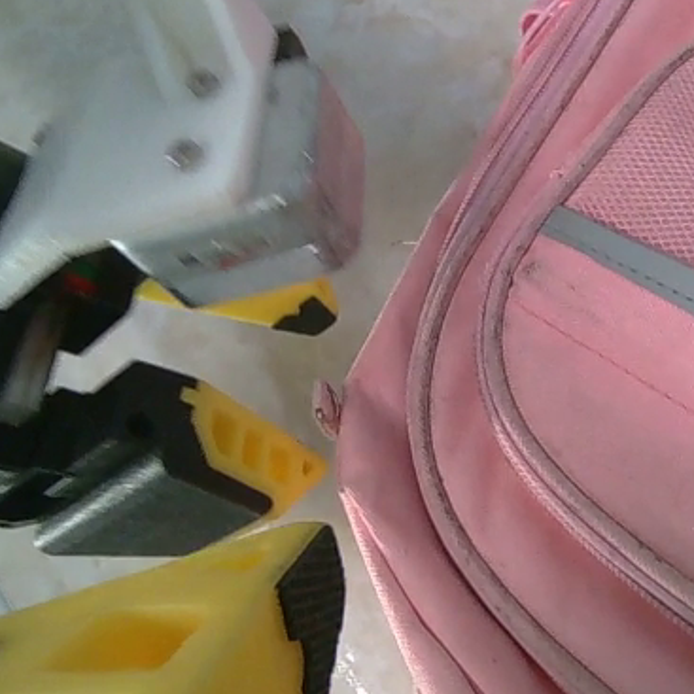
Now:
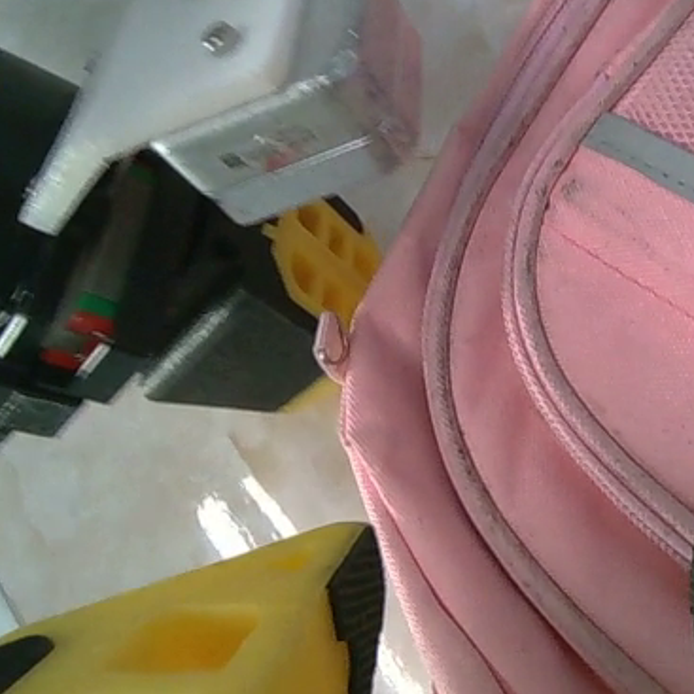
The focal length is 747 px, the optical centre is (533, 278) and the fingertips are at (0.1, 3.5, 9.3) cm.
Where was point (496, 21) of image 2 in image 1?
[485, 115]
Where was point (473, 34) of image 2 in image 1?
[465, 127]
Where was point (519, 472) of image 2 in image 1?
[489, 511]
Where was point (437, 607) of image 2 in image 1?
[421, 627]
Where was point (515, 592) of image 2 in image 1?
[487, 614]
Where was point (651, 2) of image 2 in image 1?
[597, 112]
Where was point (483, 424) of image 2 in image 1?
[459, 470]
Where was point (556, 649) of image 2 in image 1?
[523, 662]
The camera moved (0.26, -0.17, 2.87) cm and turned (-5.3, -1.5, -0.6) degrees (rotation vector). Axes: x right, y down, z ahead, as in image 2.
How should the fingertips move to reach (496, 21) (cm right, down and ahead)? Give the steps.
Same point in image 1: (485, 115)
Lens distortion: small
With the camera's turn undone = (485, 115) rotated by (5.3, 1.5, 0.6) degrees = (506, 41)
Parallax in y = 41 − 21 = 20 px
Pixels from centre = 41 − 278 = -237 px
Depth = (focal length × move down − pixels from centre × move ahead) / parallax = (747 × (-0.17) − (-237) × 2.87) / 20 = (-126.99 − (-680.19)) / 20 = 553.2 / 20 = 27.7 cm
Right of the camera = (x − centre x) × depth / focal length = (496 − 533) × 27.7 / 747 = -1.4 cm
Down from the camera = (y − centre y) × depth / focal length = (21 − 278) × 27.7 / 747 = -9.5 cm
Offset = (right, down, depth) − fingertips = (-1.4, -9.5, 27.7) − (0.1, 3.5, 9.3) = (-1.5, -13.0, 18.4) cm
Would closing now pinch that exact spot? no
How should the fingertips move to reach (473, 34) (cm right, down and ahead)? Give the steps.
Same point in image 1: (465, 127)
Lens distortion: small
With the camera's turn undone = (465, 127) rotated by (5.3, 1.5, 0.6) degrees = (485, 53)
Parallax in y = 53 − 34 = 19 px
Pixels from centre = 53 − 278 = -225 px
Depth = (focal length × move down − pixels from centre × move ahead) / parallax = (747 × (-0.17) − (-225) × 2.87) / 19 = (-126.99 − (-645.75)) / 19 = 518.76 / 19 = 27.3 cm
Right of the camera = (x − centre x) × depth / focal length = (473 − 533) × 27.3 / 747 = -2.2 cm
Down from the camera = (y − centre y) × depth / focal length = (34 − 278) × 27.3 / 747 = -8.9 cm
Offset = (right, down, depth) − fingertips = (-2.2, -8.9, 27.3) − (0.1, 3.5, 9.3) = (-2.3, -12.4, 18.0) cm
Would closing now pinch that exact spot? no
